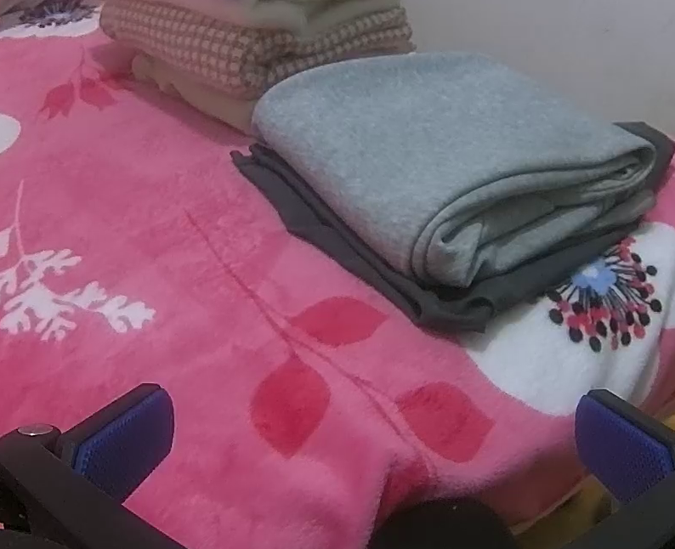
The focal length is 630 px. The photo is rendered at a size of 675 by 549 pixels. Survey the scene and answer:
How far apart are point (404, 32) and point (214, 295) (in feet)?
1.277

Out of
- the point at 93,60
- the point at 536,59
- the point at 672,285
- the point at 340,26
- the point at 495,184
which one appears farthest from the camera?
the point at 536,59

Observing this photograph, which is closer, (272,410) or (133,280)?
(272,410)

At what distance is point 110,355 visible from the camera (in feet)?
1.036

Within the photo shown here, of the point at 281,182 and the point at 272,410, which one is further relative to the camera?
the point at 281,182

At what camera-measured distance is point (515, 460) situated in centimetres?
30.6

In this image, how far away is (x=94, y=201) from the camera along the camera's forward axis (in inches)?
17.65

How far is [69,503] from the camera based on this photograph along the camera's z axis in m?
0.074

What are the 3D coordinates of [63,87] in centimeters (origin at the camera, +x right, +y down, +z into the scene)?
(-29.6, -19.7, 61.9)

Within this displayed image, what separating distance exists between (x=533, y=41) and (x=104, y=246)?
1267mm

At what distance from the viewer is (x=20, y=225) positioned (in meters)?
0.415

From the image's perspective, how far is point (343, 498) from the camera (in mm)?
261

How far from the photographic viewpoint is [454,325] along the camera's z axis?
0.333 m

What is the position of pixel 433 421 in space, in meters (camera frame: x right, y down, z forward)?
(0.045, 0.070, 0.297)

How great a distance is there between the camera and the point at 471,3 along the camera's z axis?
147.1cm

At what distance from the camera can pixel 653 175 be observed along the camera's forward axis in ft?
1.532

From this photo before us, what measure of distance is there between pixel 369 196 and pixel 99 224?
0.191 metres

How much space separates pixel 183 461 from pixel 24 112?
1.495 feet

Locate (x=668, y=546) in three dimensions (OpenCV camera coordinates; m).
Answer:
(0.038, 0.032, 0.062)

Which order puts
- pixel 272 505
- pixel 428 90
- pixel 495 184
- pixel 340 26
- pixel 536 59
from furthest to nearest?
pixel 536 59 → pixel 340 26 → pixel 428 90 → pixel 495 184 → pixel 272 505

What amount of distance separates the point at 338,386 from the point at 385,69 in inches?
11.60

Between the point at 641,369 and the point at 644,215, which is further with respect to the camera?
the point at 644,215

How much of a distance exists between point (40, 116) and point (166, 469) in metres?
0.440
